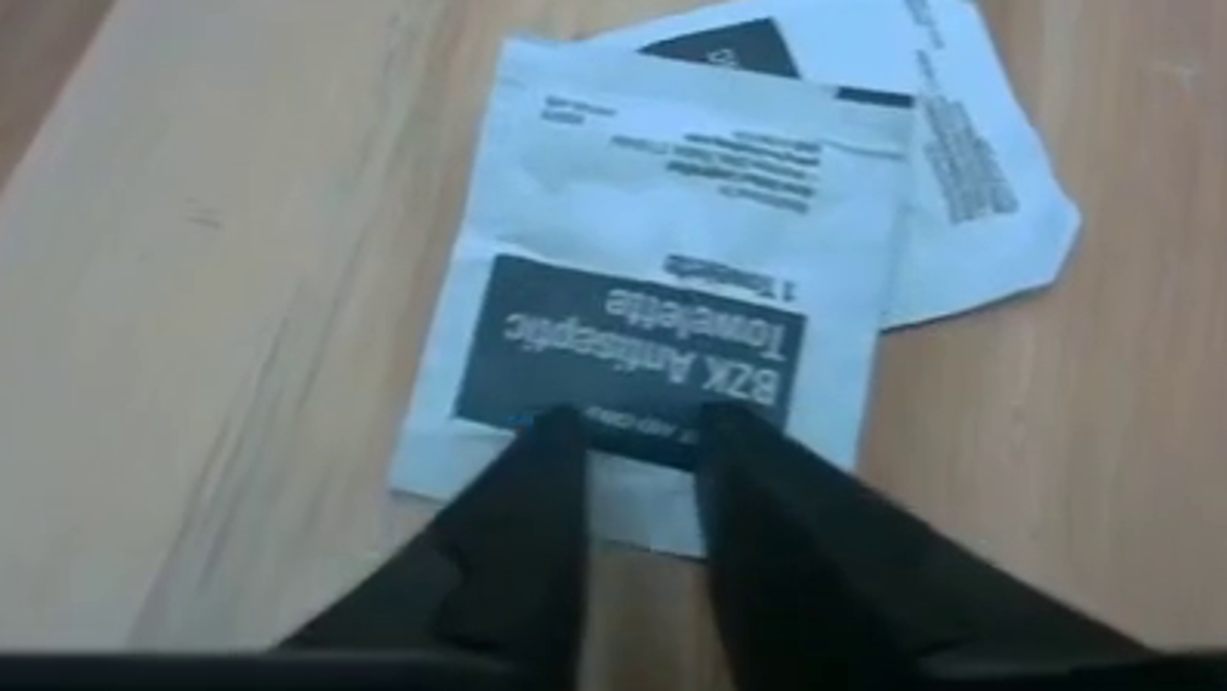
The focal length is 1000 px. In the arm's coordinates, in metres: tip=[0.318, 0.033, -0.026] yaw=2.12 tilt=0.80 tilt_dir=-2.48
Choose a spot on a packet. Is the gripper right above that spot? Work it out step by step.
Packet: pixel (648, 282)
Where the gripper would land: (650, 457)
Error right in the image ~ 0.001 m
Error up in the image ~ 0.013 m
Image right, in the arm's axes = (cos(yaw), sin(yaw)) = (cos(2.12), sin(2.12)) = (-0.522, 0.853)
Image up, in the arm's axes = (-sin(yaw), cos(yaw)) = (-0.853, -0.522)
Move = error right * image right + error up * image up = 0.001 * (-0.522, 0.853) + 0.013 * (-0.853, -0.522) = (-0.012, -0.006) m
Target = tip + move = (0.318, 0.033) + (-0.012, -0.006) = (0.306, 0.027) m
Distance to move = sqrt((-0.012)**2 + (-0.006)**2) = 0.013 m
Lined up (within 0.02 m)? 0.013 < 0.02, so yes
